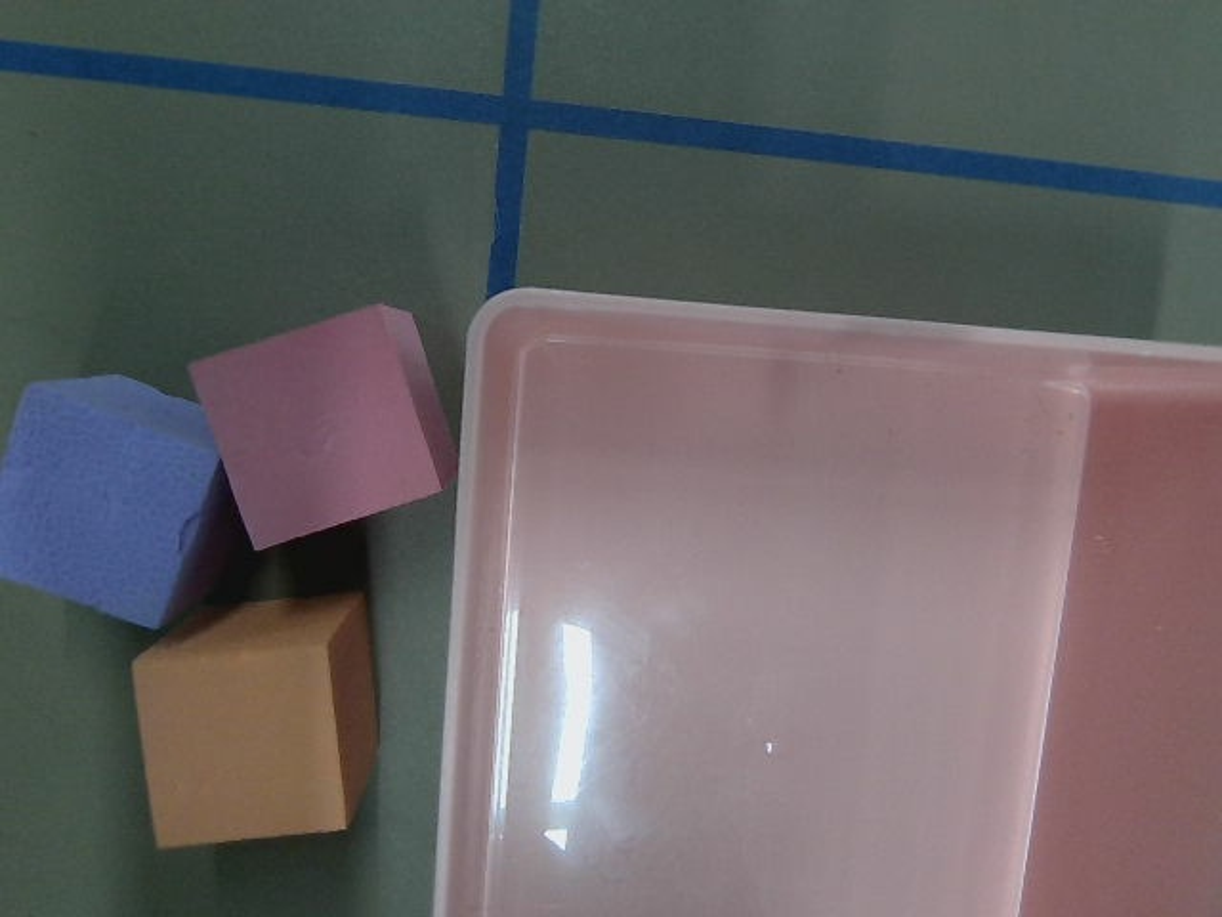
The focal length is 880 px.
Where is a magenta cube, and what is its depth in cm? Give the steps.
Pixel: (325, 411)
Edge pixels: (297, 330), (356, 516)
Size in the image = √((356 − 297)² + (516 − 330)²) = 195 px
Physical size ≈ 5.7 cm
Depth = focal length × physical size ÷ size in the image = 880 × 5.7 ÷ 195 = 25.7 cm
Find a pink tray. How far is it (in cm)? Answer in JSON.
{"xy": [837, 606], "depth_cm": 34.1}
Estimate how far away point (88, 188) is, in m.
0.305
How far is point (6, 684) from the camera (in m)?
0.323
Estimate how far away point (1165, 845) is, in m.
0.294
